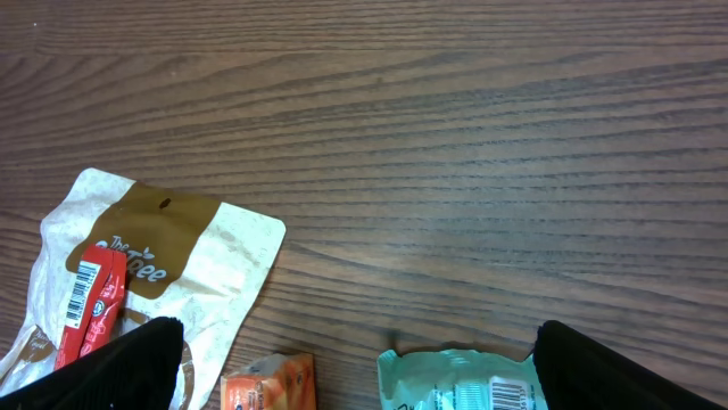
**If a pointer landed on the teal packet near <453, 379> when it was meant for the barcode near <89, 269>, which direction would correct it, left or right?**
left

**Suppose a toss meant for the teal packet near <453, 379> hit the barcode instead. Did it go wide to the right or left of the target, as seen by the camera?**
left

